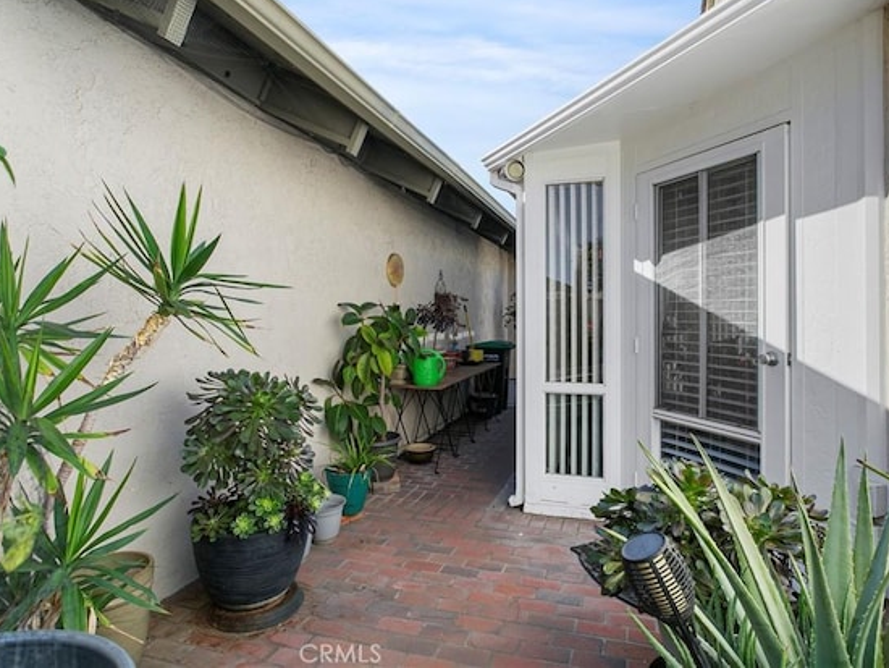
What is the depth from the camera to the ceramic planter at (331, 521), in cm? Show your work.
Edges: (332, 493), (324, 543)
Physical size across the line of sight ≈ 33.0 cm
Size in pixels = sqrt((332 - 324)^2 + (543 - 493)^2) = 51 px
Focal length ≈ 520 px
Depth = focal length * physical size / size in pixels = 520 * 33.0 / 51 = 336.5 cm
